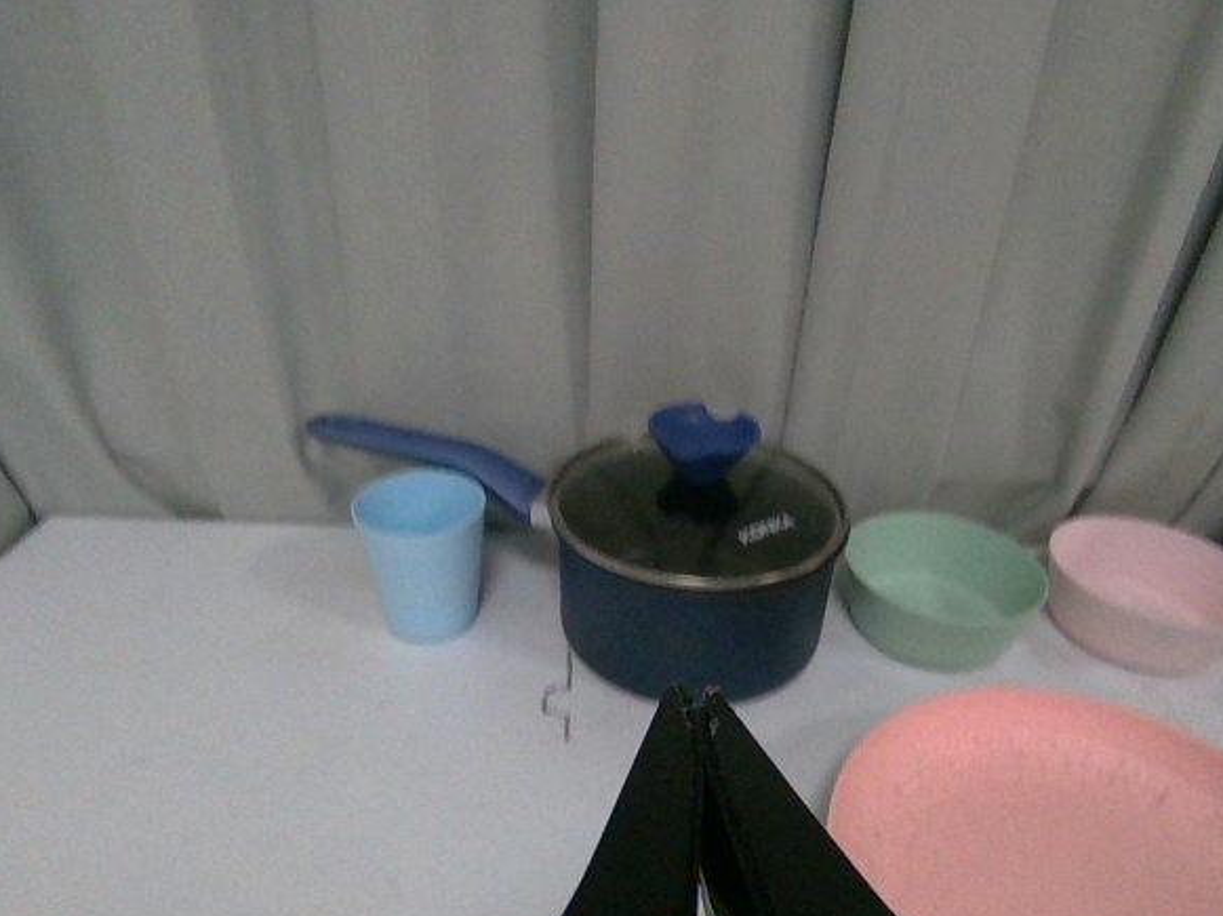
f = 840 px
check: width of the blue cup < 100 mm? Yes or no? Yes
Now find how far the pink plate @ (1070,849) is from the blue cup @ (434,512). 378 mm
